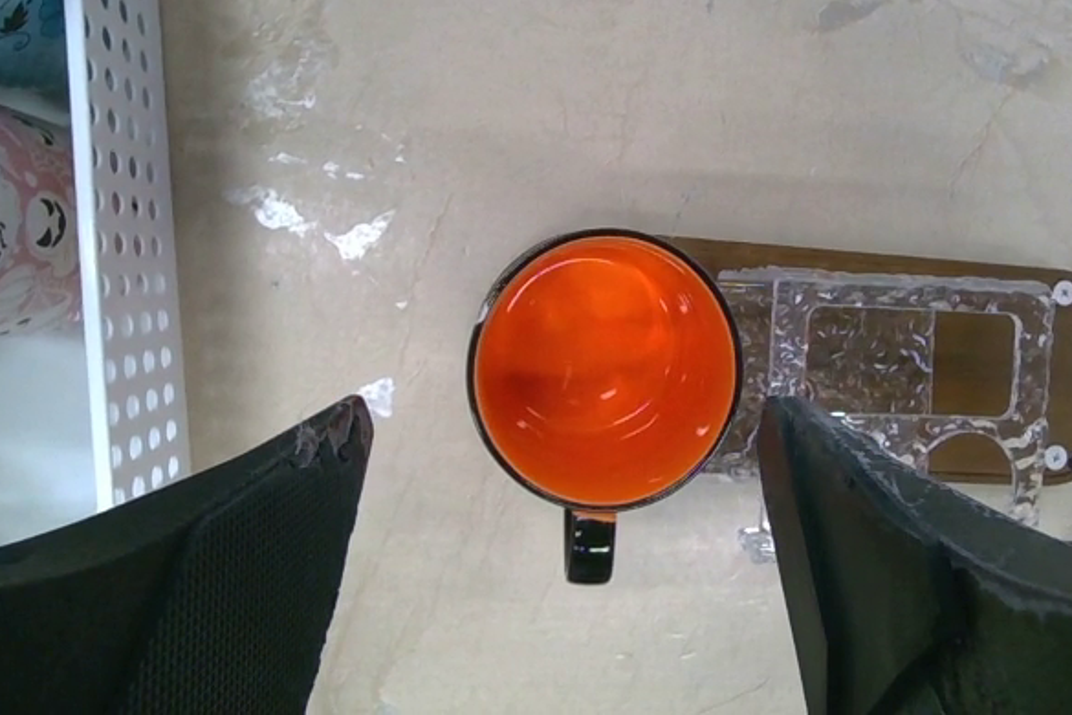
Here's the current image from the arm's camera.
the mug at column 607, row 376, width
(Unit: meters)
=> It's about 0.086 m across.
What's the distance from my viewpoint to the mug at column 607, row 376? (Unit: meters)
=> I'd say 0.329 m.
